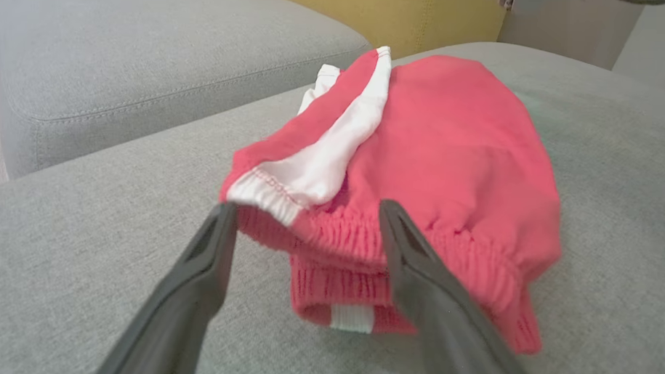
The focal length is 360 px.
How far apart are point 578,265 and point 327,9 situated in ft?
2.33

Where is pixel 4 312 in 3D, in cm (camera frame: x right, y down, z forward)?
(-14.4, 5.6, 14.2)

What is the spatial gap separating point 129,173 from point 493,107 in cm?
24.5

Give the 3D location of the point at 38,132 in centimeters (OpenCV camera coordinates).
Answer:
(-31.8, -5.9, 35.4)

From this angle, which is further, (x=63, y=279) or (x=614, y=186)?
(x=614, y=186)

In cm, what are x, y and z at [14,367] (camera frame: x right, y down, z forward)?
(-12.4, 7.1, 12.5)

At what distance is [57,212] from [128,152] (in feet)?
0.22

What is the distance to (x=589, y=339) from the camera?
0.16 m

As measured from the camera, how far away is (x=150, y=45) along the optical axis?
45.0 cm

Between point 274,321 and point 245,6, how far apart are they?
615 mm

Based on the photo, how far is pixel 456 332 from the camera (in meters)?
0.07

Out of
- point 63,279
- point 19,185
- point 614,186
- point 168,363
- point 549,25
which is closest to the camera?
point 168,363

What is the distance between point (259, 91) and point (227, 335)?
387 mm

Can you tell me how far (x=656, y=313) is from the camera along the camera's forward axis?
0.589 ft

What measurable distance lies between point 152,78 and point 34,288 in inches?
12.76

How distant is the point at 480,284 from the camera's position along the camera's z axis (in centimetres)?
11.7

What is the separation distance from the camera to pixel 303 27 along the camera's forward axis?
0.57m

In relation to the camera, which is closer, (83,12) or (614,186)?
(614,186)

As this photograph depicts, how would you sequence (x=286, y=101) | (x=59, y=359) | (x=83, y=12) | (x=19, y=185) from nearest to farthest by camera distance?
(x=59, y=359) → (x=19, y=185) → (x=286, y=101) → (x=83, y=12)

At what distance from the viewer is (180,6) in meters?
0.57

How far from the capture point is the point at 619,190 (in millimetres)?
250

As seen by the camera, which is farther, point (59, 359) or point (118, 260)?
point (118, 260)

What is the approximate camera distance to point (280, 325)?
14.9 centimetres
